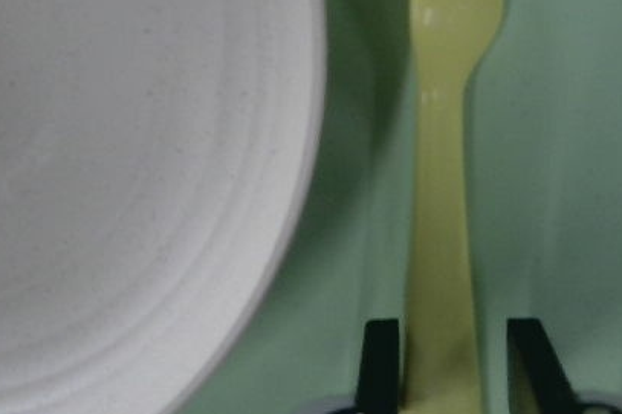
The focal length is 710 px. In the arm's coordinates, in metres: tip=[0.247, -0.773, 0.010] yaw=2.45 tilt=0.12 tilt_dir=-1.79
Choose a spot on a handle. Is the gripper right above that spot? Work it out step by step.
Handle: at (448, 367)
Going straight down, the gripper lands at: (453, 362)
Offset right in the picture ~ -0.002 m
Offset up in the picture ~ -0.001 m
Picture right, in the arm's axes = (cos(yaw), sin(yaw)) = (cos(2.45), sin(2.45)) = (-0.770, 0.638)
Picture up, in the arm's axes = (-sin(yaw), cos(yaw)) = (-0.638, -0.770)
Move = offset right * picture right + offset up * picture up = -0.002 * (-0.770, 0.638) + (-0.001) * (-0.638, -0.770) = (0.002, -0.001) m
Goal = tip + move = (0.247, -0.773) + (0.002, -0.001) = (0.249, -0.774) m
Length of the move = sqrt(0.002**2 + (-0.001)**2) = 0.002 m
Lined up (within 0.02 m)? 0.002 < 0.02, so yes
